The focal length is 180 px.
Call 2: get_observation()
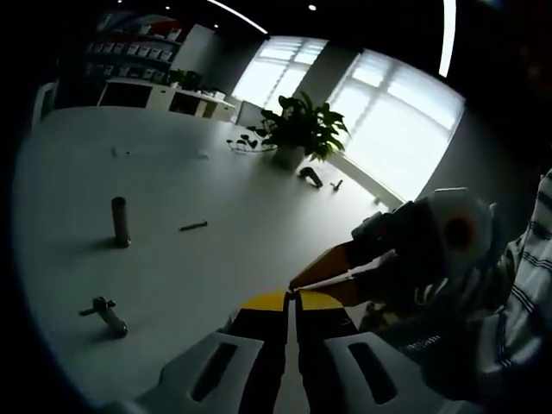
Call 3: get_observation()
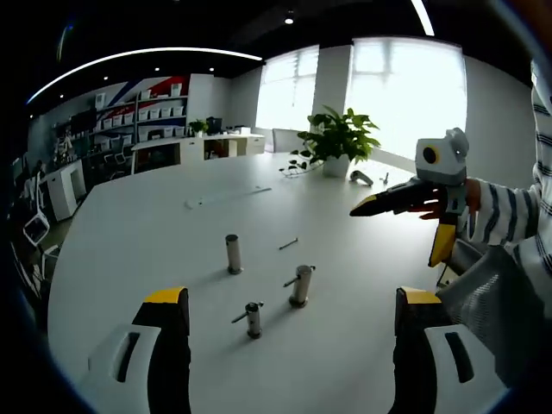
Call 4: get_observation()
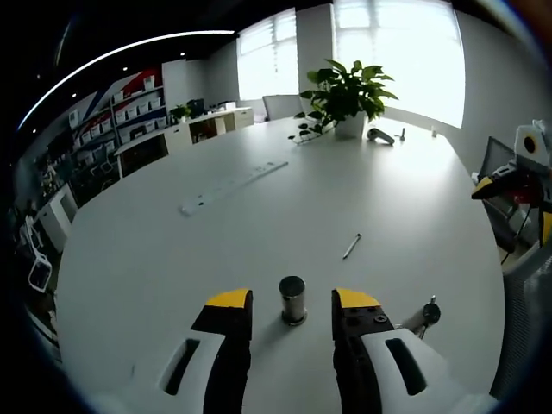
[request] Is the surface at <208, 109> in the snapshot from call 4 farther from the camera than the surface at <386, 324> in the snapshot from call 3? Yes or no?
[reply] yes
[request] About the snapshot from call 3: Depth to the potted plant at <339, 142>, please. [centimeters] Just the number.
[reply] 79.5
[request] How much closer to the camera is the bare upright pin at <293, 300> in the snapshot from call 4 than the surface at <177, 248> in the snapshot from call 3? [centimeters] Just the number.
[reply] 17.8
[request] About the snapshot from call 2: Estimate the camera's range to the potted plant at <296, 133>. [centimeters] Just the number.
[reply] 73.2
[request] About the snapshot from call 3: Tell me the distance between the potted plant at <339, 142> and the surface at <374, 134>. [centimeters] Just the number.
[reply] 181.2
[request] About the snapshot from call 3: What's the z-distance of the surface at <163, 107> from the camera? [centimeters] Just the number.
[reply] 339.3
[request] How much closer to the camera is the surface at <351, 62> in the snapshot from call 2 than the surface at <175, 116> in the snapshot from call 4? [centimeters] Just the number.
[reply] 34.2
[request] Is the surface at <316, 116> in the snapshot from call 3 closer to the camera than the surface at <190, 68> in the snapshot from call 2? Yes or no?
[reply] yes
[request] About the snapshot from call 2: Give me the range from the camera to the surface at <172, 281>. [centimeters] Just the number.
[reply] 17.6
